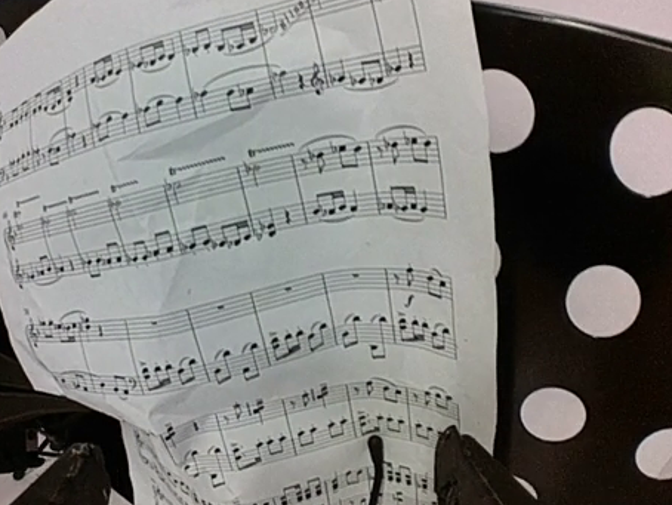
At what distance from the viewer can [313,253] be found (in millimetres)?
164

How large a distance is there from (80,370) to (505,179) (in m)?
0.16

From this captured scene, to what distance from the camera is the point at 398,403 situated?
7.08 inches

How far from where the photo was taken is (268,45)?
0.14m

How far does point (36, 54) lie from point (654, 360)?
238mm

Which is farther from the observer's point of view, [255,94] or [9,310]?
[9,310]

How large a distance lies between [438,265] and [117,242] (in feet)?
0.34

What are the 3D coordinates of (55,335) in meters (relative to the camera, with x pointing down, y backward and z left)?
(0.034, -0.175, 0.108)

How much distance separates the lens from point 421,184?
0.471 feet

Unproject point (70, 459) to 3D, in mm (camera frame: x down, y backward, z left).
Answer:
(40, -81, 48)

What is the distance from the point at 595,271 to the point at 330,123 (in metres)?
0.09

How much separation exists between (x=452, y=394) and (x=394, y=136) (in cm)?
8.5

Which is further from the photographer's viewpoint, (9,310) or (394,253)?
(9,310)

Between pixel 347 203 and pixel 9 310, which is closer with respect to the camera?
pixel 347 203

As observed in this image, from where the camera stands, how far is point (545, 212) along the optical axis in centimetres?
13.7

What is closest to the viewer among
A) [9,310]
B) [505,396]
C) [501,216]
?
[501,216]

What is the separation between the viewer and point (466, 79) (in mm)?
124

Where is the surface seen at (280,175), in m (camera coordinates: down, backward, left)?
(-0.024, -0.155, 0.017)

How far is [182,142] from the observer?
0.15 metres

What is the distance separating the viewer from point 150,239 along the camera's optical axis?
0.510 ft

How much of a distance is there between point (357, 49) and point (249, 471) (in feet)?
0.51

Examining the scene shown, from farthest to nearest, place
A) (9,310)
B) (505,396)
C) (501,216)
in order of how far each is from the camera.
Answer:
(9,310) > (505,396) > (501,216)

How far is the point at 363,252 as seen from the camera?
16.1 centimetres
